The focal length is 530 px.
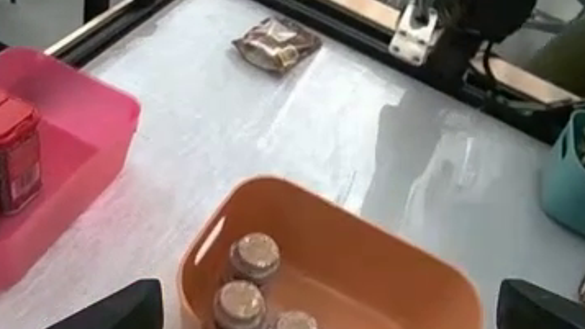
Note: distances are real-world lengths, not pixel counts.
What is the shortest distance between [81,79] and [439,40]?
47.4 cm

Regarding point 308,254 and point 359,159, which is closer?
point 308,254

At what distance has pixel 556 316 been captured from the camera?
3.35 inches

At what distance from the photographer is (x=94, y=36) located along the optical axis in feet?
1.92

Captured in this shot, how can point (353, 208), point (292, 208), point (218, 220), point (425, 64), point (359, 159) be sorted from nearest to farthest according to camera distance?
1. point (218, 220)
2. point (292, 208)
3. point (353, 208)
4. point (359, 159)
5. point (425, 64)

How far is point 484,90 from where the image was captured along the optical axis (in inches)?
29.28

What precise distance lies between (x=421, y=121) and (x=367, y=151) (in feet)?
0.37

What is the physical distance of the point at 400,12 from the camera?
866 millimetres

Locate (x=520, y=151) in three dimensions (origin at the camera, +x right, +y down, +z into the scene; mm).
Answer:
(294, -16, 690)

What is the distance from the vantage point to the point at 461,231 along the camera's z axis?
551mm

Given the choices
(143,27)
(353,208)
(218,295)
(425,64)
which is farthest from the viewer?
(425,64)

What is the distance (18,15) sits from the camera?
1.98m

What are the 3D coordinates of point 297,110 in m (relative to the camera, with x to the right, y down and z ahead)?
(0.006, -0.061, 0.617)

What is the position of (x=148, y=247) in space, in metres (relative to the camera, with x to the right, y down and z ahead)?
(-0.118, 0.068, 0.427)

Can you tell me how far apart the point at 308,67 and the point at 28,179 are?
1.251ft

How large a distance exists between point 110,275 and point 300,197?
0.519ft

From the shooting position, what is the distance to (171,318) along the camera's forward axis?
0.39 meters

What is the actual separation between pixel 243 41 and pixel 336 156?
0.19m

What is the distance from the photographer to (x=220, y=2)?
733mm

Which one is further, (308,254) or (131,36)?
(131,36)

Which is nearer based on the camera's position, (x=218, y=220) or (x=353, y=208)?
(x=218, y=220)

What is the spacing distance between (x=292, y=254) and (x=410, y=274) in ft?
0.32

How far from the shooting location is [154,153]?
50.3 cm
